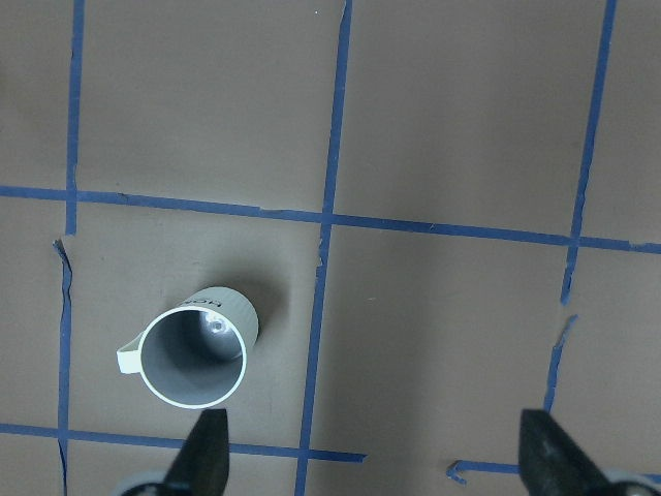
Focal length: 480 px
| the point at [223, 131] distance from viewpoint | 0.441 m |
| depth reading for the point at [223, 186] | 0.447 m |
| spatial distance the point at [40, 78] to the point at [223, 131] | 0.171 m |
| the point at [103, 229] depth value | 0.450 m |
| sensor-to-point at [40, 78] distance | 0.432 m |
| the point at [66, 230] observed depth | 0.449 m |
